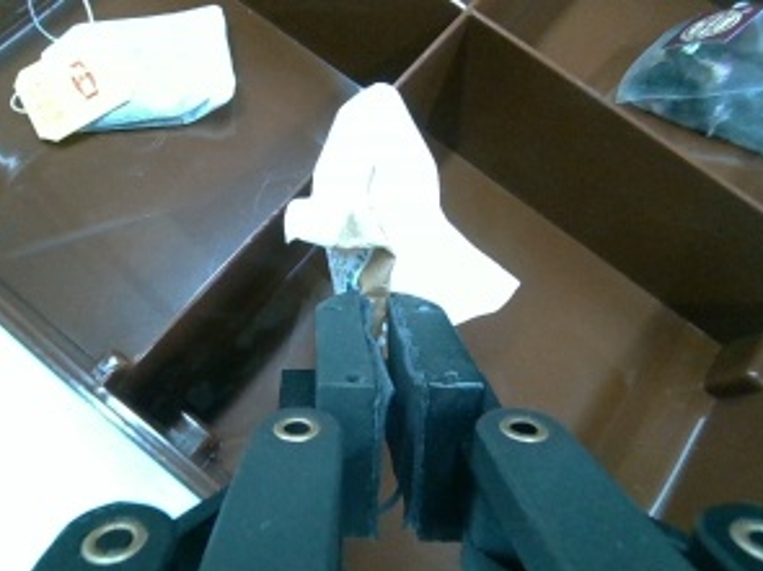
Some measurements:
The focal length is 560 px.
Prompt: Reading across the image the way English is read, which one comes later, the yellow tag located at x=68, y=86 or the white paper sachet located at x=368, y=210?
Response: The white paper sachet.

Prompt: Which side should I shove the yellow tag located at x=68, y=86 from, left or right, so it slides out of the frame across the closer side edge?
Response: Right.

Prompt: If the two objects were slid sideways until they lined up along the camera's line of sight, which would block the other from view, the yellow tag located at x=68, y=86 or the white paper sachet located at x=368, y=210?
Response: The white paper sachet.

